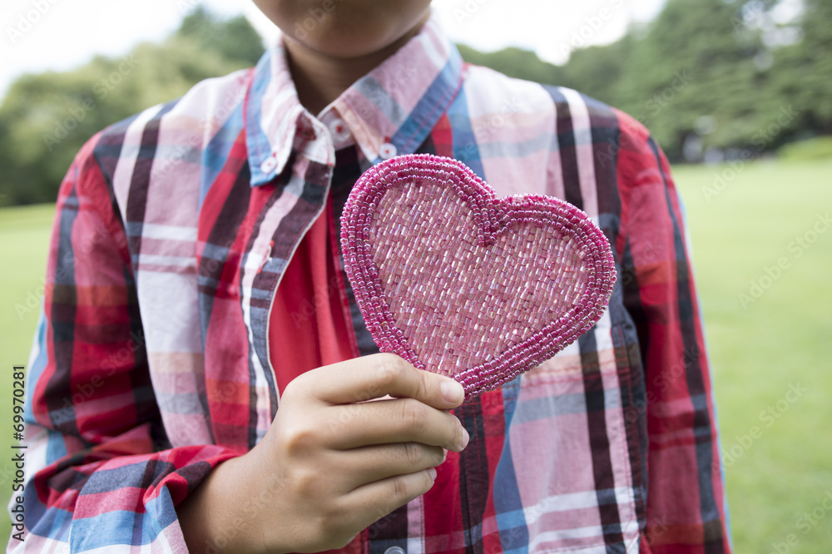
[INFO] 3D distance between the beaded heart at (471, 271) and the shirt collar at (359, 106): 103 millimeters
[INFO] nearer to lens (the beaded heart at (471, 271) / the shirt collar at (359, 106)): the beaded heart
